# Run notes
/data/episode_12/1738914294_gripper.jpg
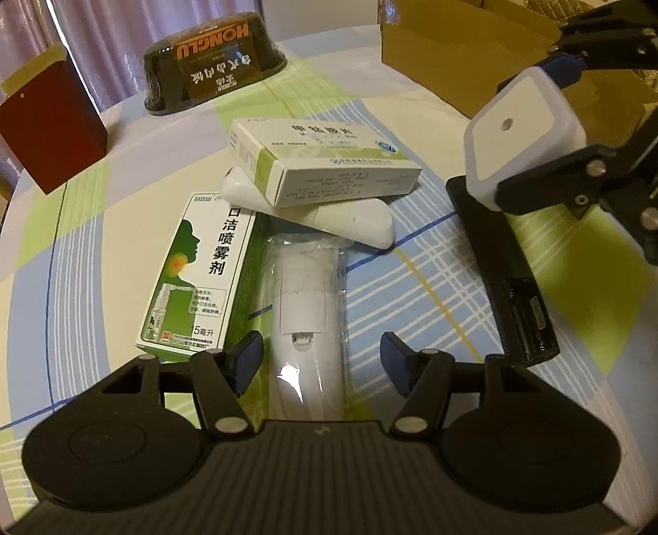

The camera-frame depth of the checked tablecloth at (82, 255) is 213 mm.
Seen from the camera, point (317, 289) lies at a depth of 167 mm.
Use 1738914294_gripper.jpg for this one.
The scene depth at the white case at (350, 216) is 181 mm.
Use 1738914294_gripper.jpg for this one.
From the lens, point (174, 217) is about 226 mm away.
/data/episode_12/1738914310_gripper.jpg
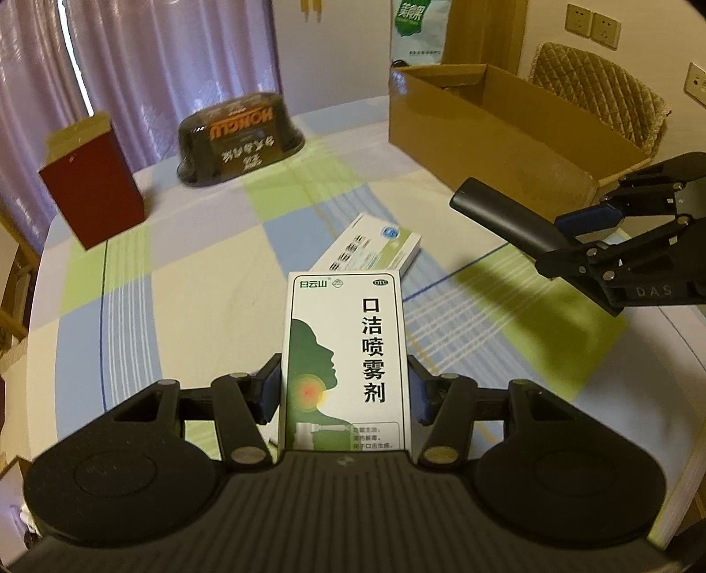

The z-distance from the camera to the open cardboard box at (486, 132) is 300 mm.
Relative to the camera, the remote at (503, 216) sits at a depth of 207 mm.
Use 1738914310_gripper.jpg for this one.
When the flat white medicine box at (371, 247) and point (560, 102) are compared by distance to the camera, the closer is the flat white medicine box at (371, 247).
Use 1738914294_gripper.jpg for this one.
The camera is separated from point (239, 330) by 161 mm.
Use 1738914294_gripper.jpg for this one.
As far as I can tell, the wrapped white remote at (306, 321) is 158 mm from the camera.
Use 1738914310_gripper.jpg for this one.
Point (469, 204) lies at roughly 216 mm from the camera.
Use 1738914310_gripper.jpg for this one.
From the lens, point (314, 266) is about 297 mm away.
